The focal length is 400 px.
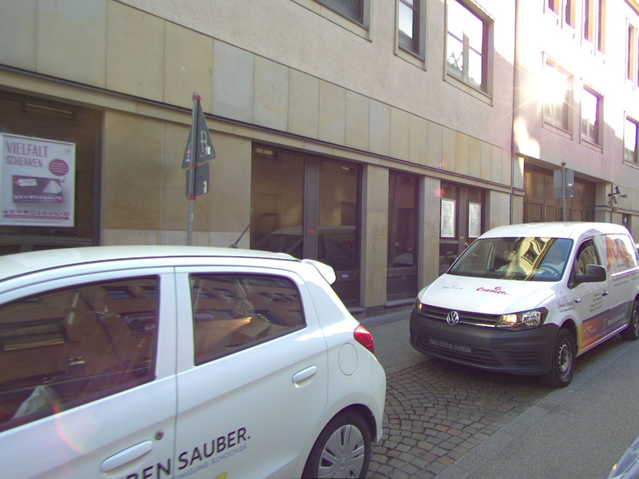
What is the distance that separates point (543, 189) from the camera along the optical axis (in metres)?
13.2

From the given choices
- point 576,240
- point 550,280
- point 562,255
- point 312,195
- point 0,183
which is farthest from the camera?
point 312,195

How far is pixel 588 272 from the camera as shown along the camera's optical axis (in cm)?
448

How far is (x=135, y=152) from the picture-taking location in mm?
4621

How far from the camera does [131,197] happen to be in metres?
4.63

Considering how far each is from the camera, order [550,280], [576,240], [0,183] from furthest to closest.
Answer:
1. [576,240]
2. [550,280]
3. [0,183]

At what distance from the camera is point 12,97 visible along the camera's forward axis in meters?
4.02

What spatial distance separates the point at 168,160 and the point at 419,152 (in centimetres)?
518

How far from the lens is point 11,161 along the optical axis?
4061 mm

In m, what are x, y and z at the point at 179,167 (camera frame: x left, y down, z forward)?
(1.72, -0.86, 4.96)

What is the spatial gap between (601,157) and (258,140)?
1505cm

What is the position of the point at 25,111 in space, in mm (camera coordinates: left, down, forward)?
(2948, -1240, 4089)

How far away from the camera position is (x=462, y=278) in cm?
488

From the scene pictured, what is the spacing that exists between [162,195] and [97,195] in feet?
2.20

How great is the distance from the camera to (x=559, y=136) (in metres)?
12.6

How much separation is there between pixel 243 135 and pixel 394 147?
3283mm

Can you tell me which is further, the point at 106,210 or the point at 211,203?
the point at 211,203

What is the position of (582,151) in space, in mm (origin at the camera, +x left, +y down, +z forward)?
(-9468, -3052, 13836)

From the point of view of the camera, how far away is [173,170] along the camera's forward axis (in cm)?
492

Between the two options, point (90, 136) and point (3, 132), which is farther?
point (90, 136)

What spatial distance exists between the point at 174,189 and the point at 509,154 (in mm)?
9468

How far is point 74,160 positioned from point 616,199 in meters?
19.4
